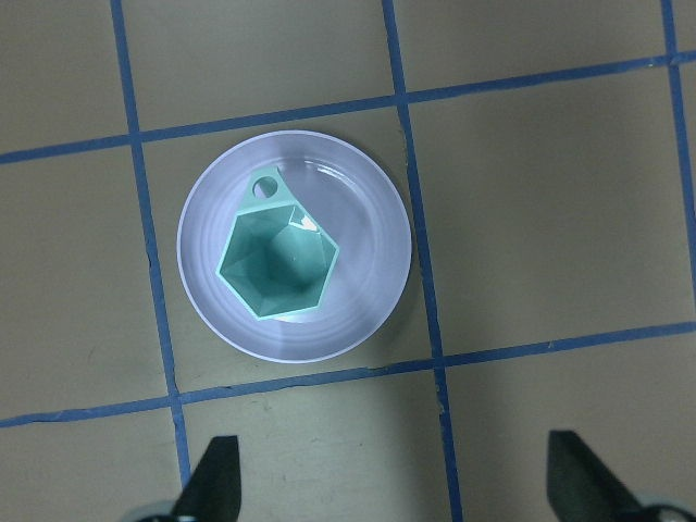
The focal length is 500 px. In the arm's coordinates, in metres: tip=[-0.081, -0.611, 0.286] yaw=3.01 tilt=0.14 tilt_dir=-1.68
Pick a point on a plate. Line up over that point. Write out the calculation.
Plate: at (342, 187)
Where the gripper would land: (369, 337)
Offset right in the image ≈ -0.021 m
Offset up in the image ≈ 0.131 m
Image right, in the arm's axes = (cos(yaw), sin(yaw)) = (cos(3.01), sin(3.01)) = (-0.991, 0.131)
Image up, in the arm's axes = (-sin(yaw), cos(yaw)) = (-0.131, -0.991)
Move = offset right × image right + offset up × image up = -0.021 × (-0.991, 0.131) + 0.131 × (-0.131, -0.991) = (0.004, -0.133) m
Goal = tip + move = (-0.081, -0.611) + (0.004, -0.133) = (-0.077, -0.744) m
Distance to move = √(0.004² + (-0.133)²) = 0.133 m
Lined up to begin with (within 0.02 m)? 0.133 ≥ 0.02, so no
